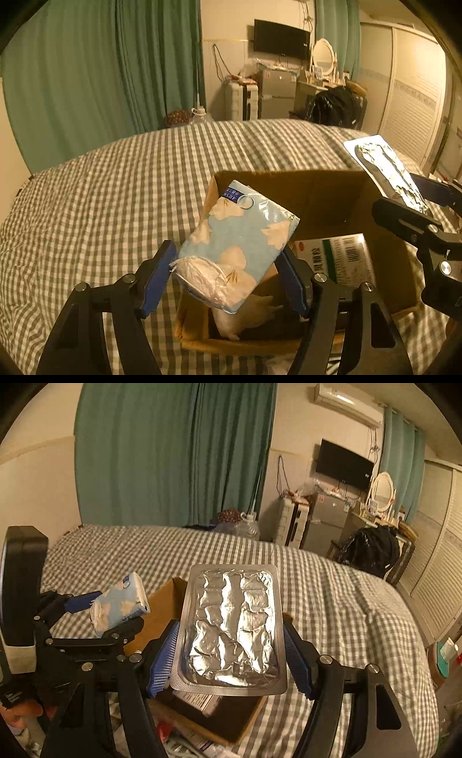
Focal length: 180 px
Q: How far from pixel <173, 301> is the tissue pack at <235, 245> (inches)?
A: 6.5 inches
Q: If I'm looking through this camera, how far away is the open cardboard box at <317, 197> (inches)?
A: 8.5 inches
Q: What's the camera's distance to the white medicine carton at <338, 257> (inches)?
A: 5.1 inches
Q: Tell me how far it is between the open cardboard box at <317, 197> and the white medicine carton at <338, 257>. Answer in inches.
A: 4.1 inches
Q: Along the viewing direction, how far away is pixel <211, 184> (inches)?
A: 7.8 inches
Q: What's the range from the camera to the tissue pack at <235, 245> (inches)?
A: 3.8 inches
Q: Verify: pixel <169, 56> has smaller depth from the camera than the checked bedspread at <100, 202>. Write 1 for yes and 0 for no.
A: 0
